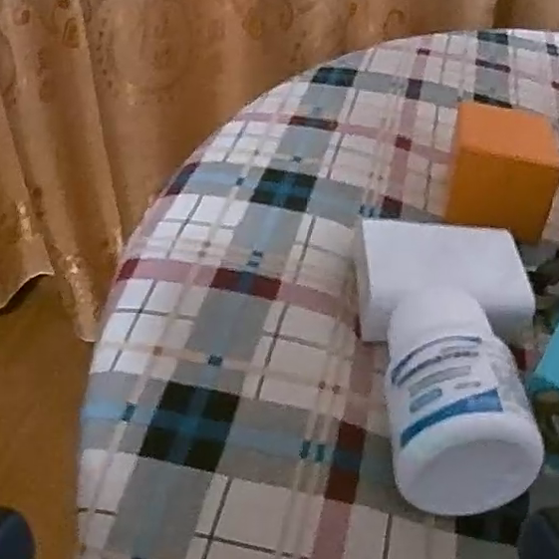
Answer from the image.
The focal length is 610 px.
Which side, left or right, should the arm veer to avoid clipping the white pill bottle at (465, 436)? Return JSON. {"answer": "left"}
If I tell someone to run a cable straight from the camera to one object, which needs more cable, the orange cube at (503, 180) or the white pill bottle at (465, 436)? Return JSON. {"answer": "the orange cube"}
